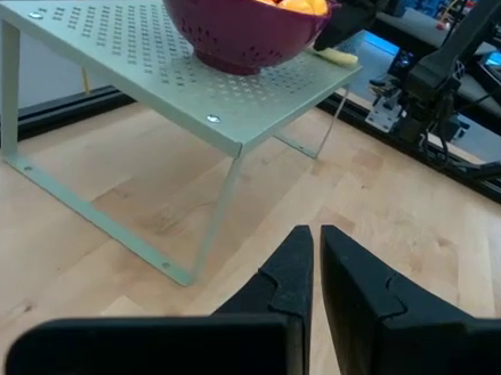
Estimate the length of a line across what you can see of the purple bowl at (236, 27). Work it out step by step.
True size: about 10.9 cm
Edge pixels: (166, 8), (299, 51)
Size in the image = sqrt((299 - 166)^2 + (51 - 8)^2) = 140 px
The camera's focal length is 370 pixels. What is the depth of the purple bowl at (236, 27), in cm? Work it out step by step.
Depth = focal length * true size / size in the image = 370 * 10.9 / 140 = 28.8 cm
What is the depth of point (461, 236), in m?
0.53
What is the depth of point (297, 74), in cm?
37.3
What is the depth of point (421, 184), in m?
0.62
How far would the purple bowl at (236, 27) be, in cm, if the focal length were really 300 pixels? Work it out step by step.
Depth = focal length * true size / size in the image = 300 * 10.9 / 140 = 23.4 cm
